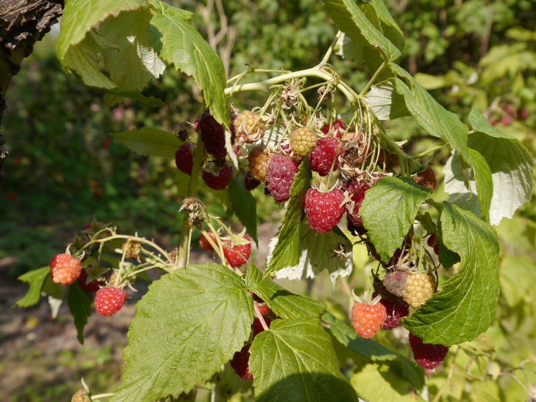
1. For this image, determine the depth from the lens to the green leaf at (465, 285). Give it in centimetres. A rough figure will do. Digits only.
20
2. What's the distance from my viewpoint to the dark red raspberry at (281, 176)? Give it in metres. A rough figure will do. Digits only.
0.22
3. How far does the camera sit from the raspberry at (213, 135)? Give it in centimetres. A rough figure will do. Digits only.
22
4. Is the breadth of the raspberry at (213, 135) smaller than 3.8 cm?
Yep.
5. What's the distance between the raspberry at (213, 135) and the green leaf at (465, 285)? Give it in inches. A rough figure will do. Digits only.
5
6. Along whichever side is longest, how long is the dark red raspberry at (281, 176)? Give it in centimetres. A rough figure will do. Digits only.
2
